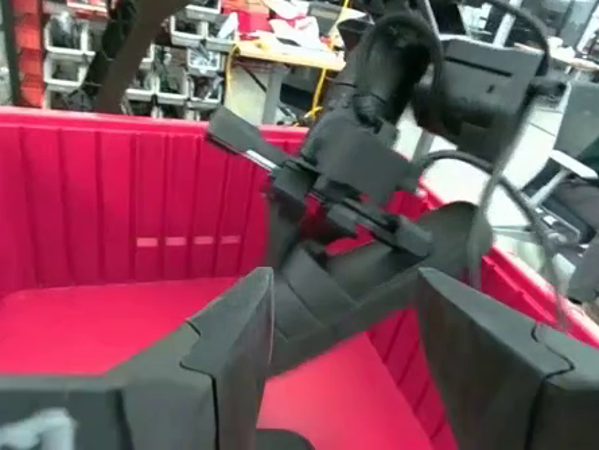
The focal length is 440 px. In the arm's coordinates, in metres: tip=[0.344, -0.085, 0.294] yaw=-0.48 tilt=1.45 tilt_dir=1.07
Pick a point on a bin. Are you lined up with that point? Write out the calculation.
Bin: at (326, 394)
Going straight down, the gripper lands: below the picture
Error right in the picture ≈ 0.069 m
Error up in the picture ≈ 0.208 m
Picture right, in the arm's axes = (cos(yaw), sin(yaw)) = (cos(-0.48), sin(-0.48)) = (0.887, -0.462)
Picture up, in the arm's axes = (-sin(yaw), cos(yaw)) = (0.462, 0.887)
Move = error right * picture right + error up * picture up = 0.069 * (0.887, -0.462) + 0.208 * (0.462, 0.887) = (0.157, 0.153) m
Target = tip + move = (0.344, -0.085) + (0.157, 0.153) = (0.501, 0.068) m
Distance to move = sqrt(0.157^2 + 0.153^2) = 0.219 m
Lined up (within 0.02 m)? 0.219 >= 0.02, so no
